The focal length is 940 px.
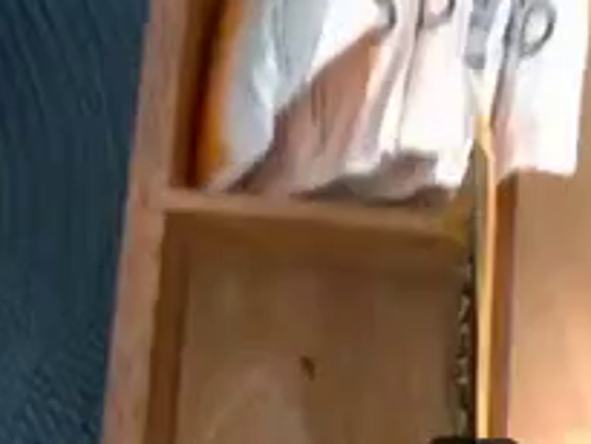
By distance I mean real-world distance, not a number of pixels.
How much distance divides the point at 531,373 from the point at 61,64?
0.145m

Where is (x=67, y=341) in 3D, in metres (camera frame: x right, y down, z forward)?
(-0.056, 0.030, 0.236)

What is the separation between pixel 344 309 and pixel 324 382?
0.053 ft

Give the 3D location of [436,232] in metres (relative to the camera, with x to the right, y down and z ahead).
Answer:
(0.027, 0.002, 0.178)

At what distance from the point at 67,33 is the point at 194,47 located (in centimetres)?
7.6

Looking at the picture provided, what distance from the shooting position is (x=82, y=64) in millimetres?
255

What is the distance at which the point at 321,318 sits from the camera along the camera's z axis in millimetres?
202

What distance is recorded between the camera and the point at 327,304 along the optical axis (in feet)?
0.666

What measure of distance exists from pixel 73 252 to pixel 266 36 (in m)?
0.089

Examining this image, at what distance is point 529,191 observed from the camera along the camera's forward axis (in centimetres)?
24.0

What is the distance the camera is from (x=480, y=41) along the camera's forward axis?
0.547 ft

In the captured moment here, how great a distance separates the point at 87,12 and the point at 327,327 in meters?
0.114

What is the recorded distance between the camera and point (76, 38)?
257mm

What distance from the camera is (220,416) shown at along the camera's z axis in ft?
0.652

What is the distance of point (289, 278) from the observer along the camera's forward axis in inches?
8.05

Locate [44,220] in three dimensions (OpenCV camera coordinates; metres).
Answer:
(-0.062, 0.000, 0.245)

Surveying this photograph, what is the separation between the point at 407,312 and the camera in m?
0.201
